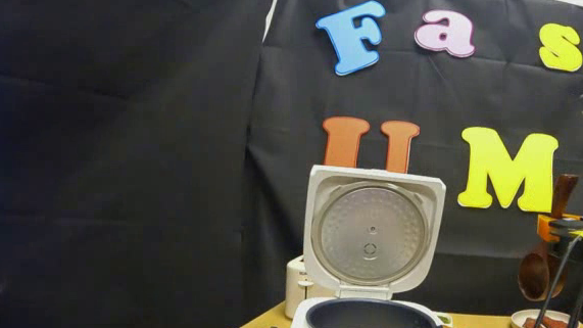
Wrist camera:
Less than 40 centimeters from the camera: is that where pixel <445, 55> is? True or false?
false
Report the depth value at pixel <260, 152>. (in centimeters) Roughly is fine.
110 centimeters
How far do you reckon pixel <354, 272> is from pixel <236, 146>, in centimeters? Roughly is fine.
69 centimeters
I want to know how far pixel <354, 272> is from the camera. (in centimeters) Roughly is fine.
51 centimeters
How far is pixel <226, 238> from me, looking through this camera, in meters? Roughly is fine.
1.02 meters
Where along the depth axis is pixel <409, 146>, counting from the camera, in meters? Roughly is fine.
0.99 meters
